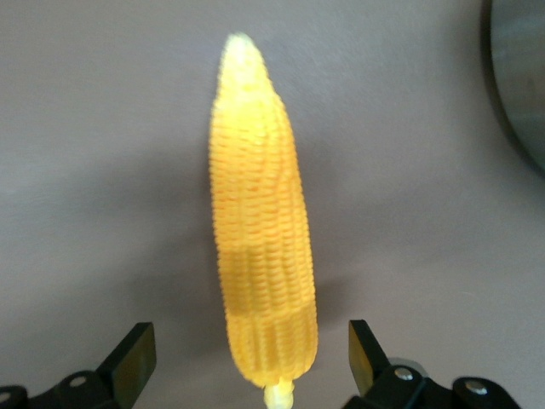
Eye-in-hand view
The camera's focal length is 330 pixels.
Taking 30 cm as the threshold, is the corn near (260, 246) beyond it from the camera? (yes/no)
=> No.
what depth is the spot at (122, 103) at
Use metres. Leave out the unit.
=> 0.172
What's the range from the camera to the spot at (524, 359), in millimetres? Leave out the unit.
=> 232
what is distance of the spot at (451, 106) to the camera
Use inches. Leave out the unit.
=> 7.3
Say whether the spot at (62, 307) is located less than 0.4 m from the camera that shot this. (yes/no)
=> Yes.
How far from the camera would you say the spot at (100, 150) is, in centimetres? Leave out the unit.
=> 17.6
